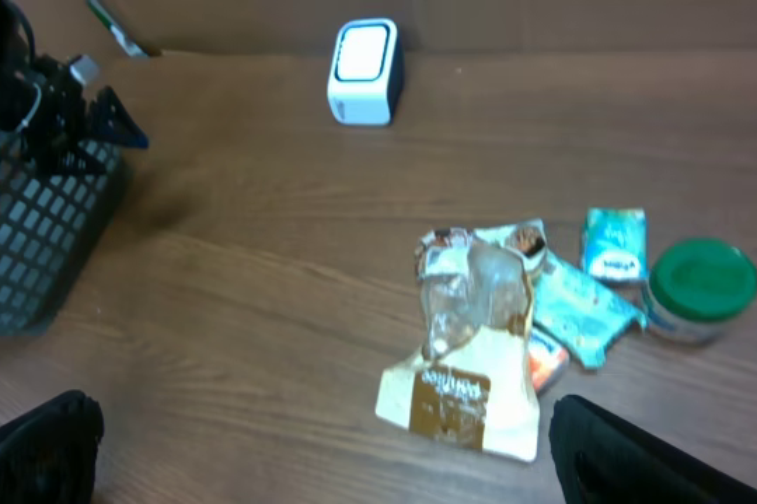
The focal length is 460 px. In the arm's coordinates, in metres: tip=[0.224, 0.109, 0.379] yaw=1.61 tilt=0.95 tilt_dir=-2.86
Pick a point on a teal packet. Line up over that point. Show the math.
Teal packet: at (613, 259)
Spot straight below the gripper: (468, 469)
Gap right in the picture ≈ 0.160 m
Gap up in the picture ≈ 0.183 m
Picture right, in the arm's axes = (cos(yaw), sin(yaw)) = (cos(1.61), sin(1.61)) = (-0.039, 0.999)
Picture up, in the arm's axes = (-sin(yaw), cos(yaw)) = (-0.999, -0.039)
Move = gap right * picture right + gap up * picture up = 0.160 * (-0.039, 0.999) + 0.183 * (-0.999, -0.039) = (-0.189, 0.153) m
New position = tip + move = (0.224, 0.109) + (-0.189, 0.153) = (0.035, 0.262) m
Distance to move = sqrt((-0.189)^2 + 0.153^2) = 0.243 m
Lined up already (within 0.02 m)? 0.243 >= 0.02, so no
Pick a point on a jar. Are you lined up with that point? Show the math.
Jar: at (700, 289)
Spot straight below the gripper: (468, 469)
Gap right in the picture ≈ 0.197 m
Gap up in the picture ≈ 0.124 m
Picture right, in the arm's axes = (cos(yaw), sin(yaw)) = (cos(1.61), sin(1.61)) = (-0.039, 0.999)
Picture up, in the arm's axes = (-sin(yaw), cos(yaw)) = (-0.999, -0.039)
Move = gap right * picture right + gap up * picture up = 0.197 * (-0.039, 0.999) + 0.124 * (-0.999, -0.039) = (-0.132, 0.192) m
New position = tip + move = (0.224, 0.109) + (-0.132, 0.192) = (0.092, 0.301) m
Distance to move = sqrt((-0.132)^2 + 0.192^2) = 0.233 m
Lined up (within 0.02 m)? 0.233 >= 0.02, so no
